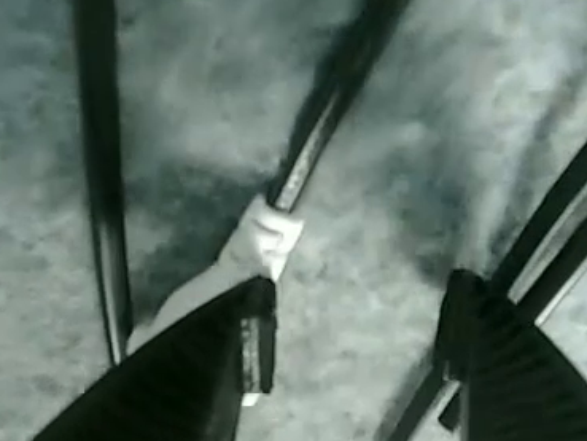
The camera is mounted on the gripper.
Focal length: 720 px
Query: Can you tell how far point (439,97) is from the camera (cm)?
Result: Around 10 centimeters.
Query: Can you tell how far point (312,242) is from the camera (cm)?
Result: Around 12 centimeters.
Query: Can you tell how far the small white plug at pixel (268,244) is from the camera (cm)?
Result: Around 12 centimeters.
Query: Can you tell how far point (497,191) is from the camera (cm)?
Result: Around 11 centimeters.
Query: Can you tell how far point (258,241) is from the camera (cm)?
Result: Around 12 centimeters.
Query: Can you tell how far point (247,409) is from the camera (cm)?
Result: Around 15 centimeters.
